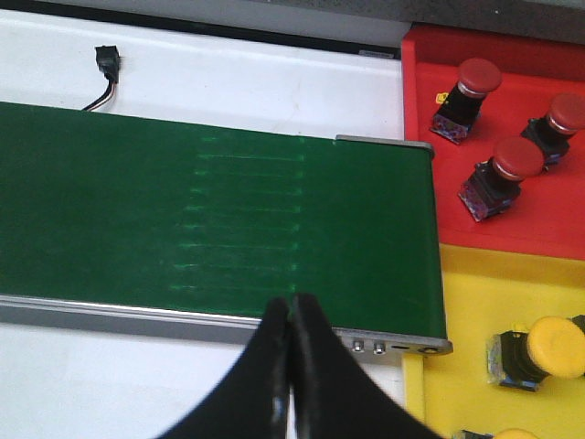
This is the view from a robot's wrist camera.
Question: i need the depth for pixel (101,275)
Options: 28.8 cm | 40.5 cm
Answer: 28.8 cm

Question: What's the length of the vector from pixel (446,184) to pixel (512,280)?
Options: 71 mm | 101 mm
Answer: 101 mm

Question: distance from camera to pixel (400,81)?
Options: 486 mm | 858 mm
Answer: 486 mm

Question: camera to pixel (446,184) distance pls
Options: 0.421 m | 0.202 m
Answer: 0.421 m

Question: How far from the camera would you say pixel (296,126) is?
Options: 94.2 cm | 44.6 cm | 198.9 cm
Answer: 44.6 cm

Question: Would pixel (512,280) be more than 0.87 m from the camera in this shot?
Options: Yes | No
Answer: No

